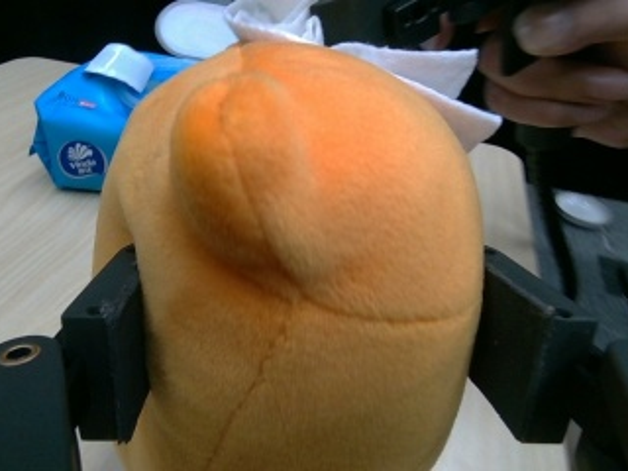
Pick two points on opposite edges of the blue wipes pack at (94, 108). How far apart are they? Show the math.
Real span ≈ 11.2 cm
Opposite edges: (48, 171), (137, 51)
Apparent span = sqrt((137 - 48)^2 + (171 - 51)^2) = 149 px
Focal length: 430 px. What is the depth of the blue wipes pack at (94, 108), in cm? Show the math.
Distance from the camera = focal length * real span / apparent span = 430 * 11.2 / 149 = 32.3 cm
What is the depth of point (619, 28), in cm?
13.5
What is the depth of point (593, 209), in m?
1.397
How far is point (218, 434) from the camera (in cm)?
7.0
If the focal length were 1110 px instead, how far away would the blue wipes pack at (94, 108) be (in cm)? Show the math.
Distance from the camera = focal length * real span / apparent span = 1110 * 11.2 / 149 = 83.4 cm
